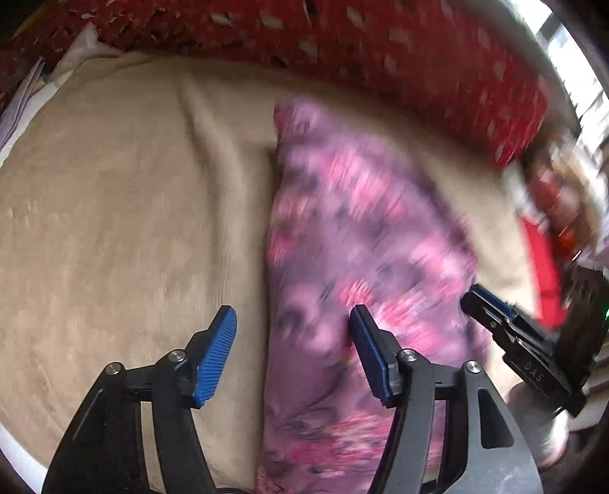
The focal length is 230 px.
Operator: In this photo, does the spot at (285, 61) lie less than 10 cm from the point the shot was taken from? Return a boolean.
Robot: false
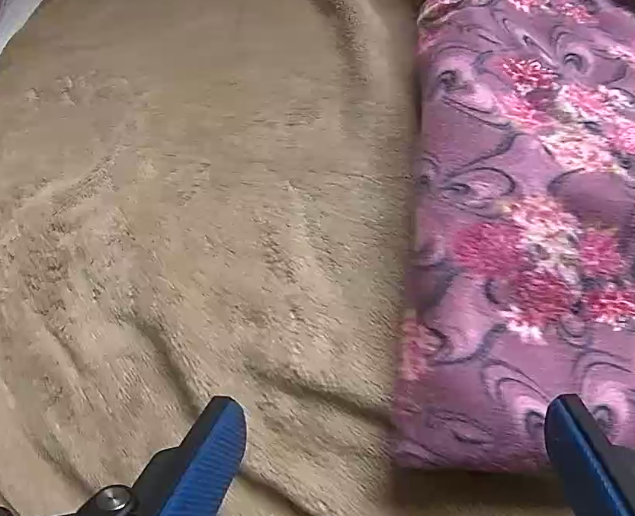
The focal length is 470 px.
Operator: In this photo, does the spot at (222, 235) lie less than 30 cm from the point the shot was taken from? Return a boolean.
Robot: true
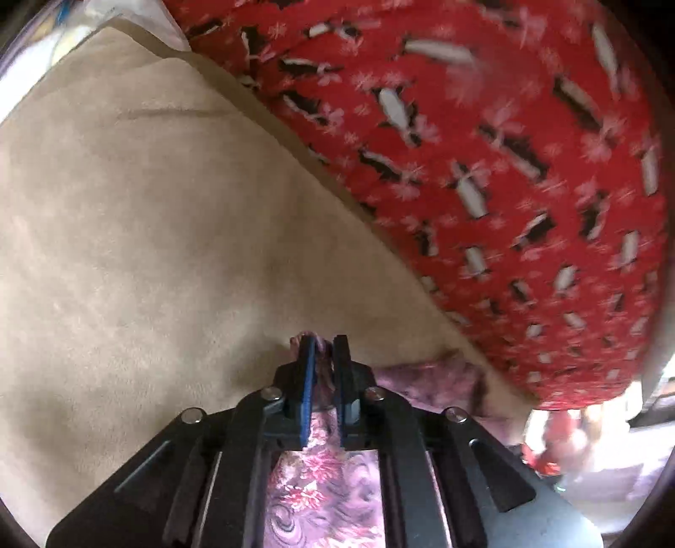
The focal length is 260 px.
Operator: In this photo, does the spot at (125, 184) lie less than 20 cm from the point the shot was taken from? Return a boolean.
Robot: true
